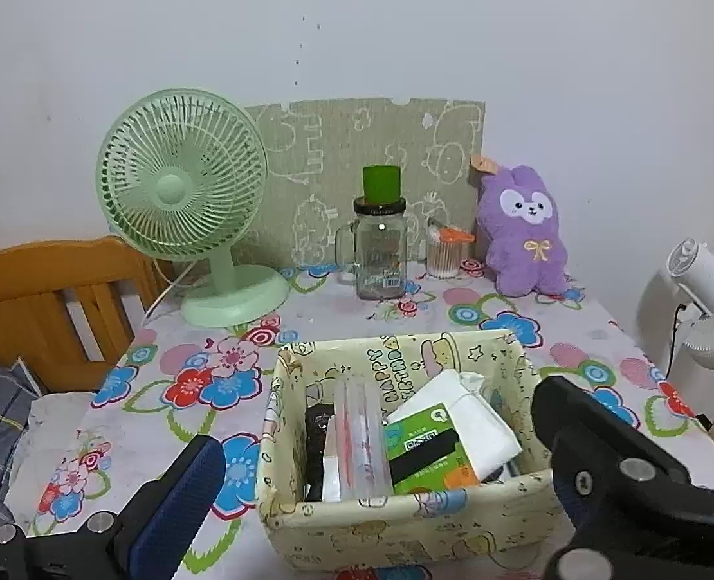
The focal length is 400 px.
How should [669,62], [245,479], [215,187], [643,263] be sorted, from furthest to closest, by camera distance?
[643,263], [669,62], [215,187], [245,479]

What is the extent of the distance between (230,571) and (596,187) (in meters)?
0.81

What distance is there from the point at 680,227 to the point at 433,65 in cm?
66.3

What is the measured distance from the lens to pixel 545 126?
599 mm

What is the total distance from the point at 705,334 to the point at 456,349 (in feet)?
2.18

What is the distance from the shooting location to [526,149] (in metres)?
0.62

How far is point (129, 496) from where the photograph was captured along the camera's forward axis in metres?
0.29

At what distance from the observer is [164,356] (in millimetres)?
481

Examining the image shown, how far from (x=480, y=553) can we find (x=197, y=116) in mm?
487

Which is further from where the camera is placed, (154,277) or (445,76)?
(154,277)

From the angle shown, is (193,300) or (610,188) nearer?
(193,300)

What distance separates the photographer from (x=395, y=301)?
0.58 meters

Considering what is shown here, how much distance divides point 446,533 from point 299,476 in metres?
0.12

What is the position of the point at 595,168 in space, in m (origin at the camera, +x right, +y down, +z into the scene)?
(0.447, -0.243, 0.631)

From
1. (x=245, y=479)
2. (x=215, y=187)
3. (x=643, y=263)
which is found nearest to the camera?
(x=245, y=479)

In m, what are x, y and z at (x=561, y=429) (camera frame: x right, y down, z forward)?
(0.046, 0.031, 0.077)

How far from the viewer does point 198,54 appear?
530 millimetres

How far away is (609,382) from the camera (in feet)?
1.26

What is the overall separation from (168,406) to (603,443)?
1.422ft

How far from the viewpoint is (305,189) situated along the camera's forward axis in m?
0.65

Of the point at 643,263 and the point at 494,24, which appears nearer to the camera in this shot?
the point at 494,24

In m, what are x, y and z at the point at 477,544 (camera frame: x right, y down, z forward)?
(0.080, 0.172, 0.219)

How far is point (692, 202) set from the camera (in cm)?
65.0
